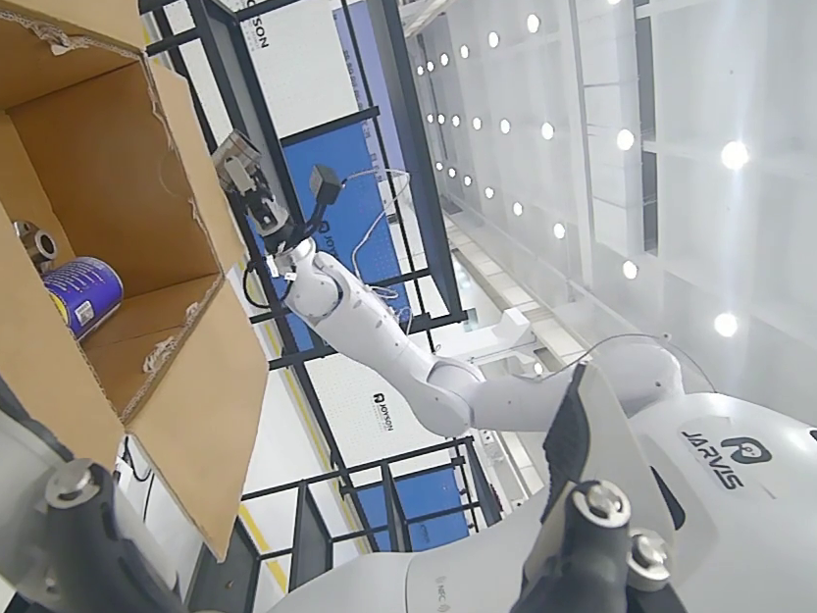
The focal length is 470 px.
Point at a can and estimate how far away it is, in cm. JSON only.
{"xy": [83, 287], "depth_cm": 41.4}
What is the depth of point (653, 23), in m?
4.42
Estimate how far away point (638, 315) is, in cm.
571.4
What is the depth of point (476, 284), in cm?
702.3
